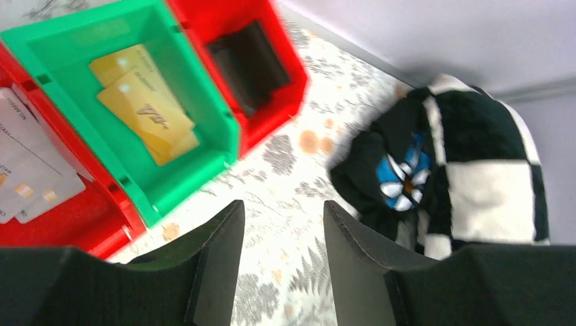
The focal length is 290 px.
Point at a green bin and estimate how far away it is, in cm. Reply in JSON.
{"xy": [54, 45], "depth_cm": 22.2}
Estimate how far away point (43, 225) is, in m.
0.252
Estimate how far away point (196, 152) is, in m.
0.334
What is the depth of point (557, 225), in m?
0.646
